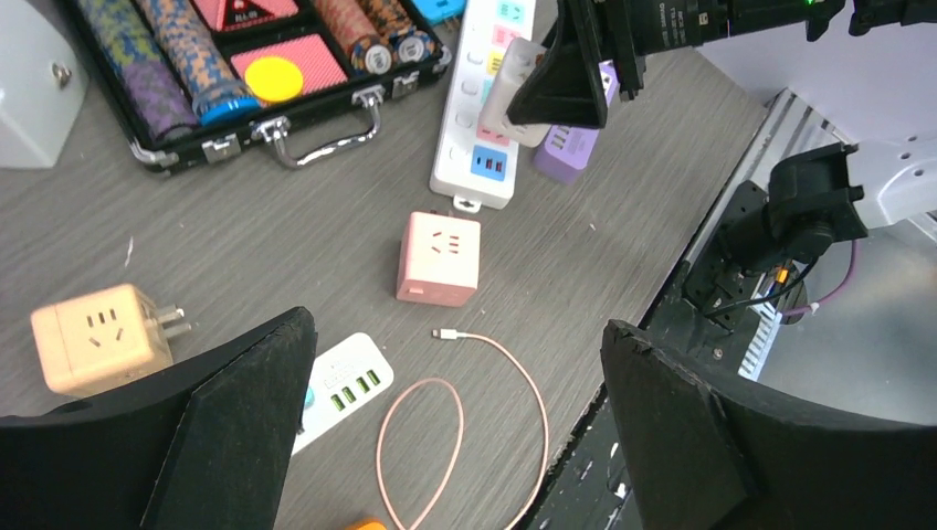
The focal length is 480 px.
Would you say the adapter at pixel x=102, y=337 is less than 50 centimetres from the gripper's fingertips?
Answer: Yep.
